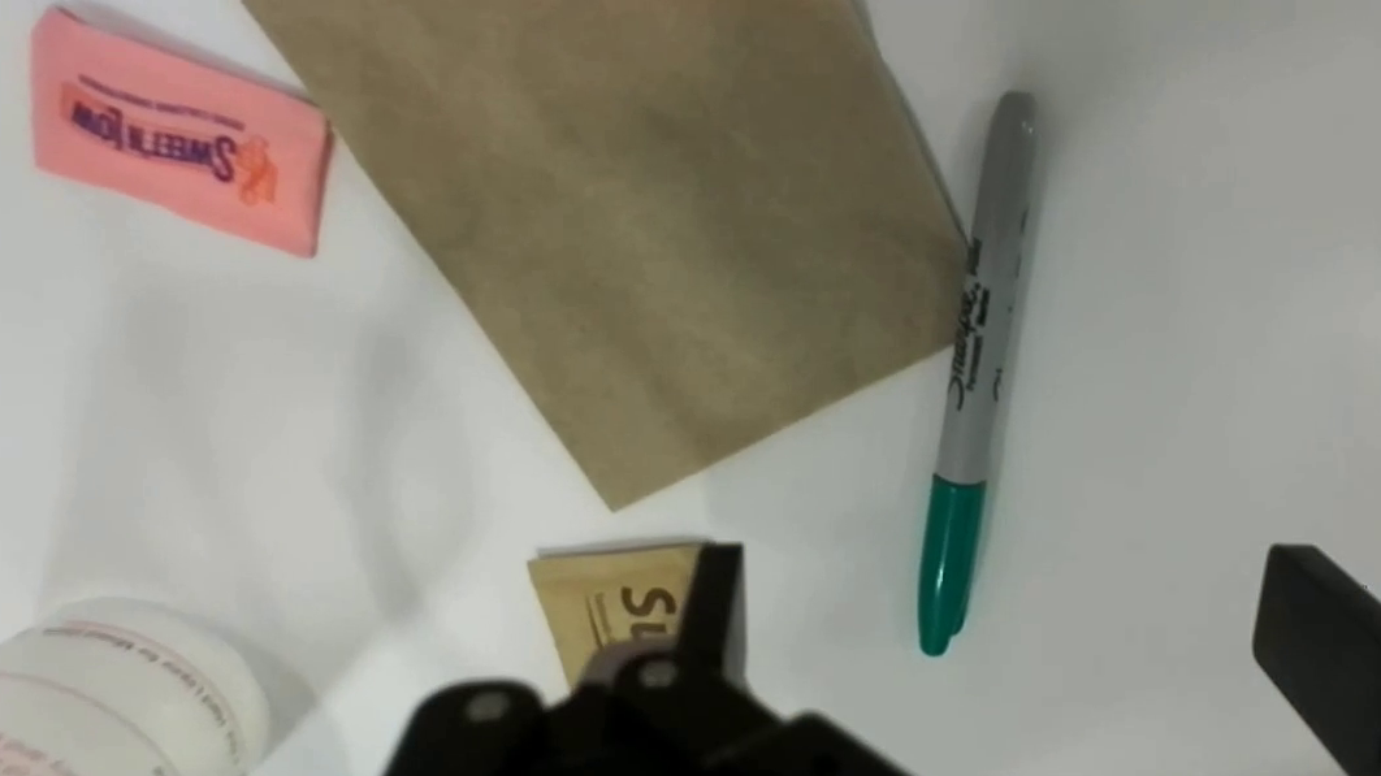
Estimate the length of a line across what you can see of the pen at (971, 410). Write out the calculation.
Actual size: about 13.5 cm
Edges: (934, 656), (1019, 93)
Size in the image = sqrt((1019 - 934)^2 + (656 - 93)^2) = 569 px
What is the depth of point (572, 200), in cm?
20.8
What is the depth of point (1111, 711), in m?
0.26
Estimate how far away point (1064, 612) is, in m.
0.25
